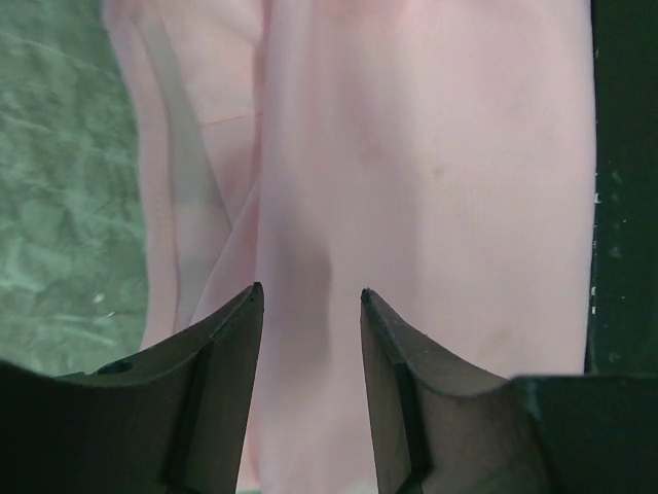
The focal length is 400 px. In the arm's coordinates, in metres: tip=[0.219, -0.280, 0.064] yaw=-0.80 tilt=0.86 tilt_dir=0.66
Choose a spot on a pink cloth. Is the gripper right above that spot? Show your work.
Pink cloth: at (339, 148)
Going straight down, the gripper lands at: (304, 286)
Error right in the image ≈ 0.015 m
Error up in the image ≈ 0.063 m
Image right, in the arm's axes = (cos(yaw), sin(yaw)) = (cos(-0.80), sin(-0.80)) = (0.697, -0.717)
Image up, in the arm's axes = (-sin(yaw), cos(yaw)) = (0.717, 0.697)
Move = error right · image right + error up · image up = 0.015 · (0.697, -0.717) + 0.063 · (0.717, 0.697) = (0.056, 0.033) m
Goal = tip + move = (0.219, -0.280) + (0.056, 0.033) = (0.275, -0.247) m
Distance to move = √(0.056² + 0.033²) = 0.065 m
Lined up (within 0.02 m)? 0.065 ≥ 0.02, so no
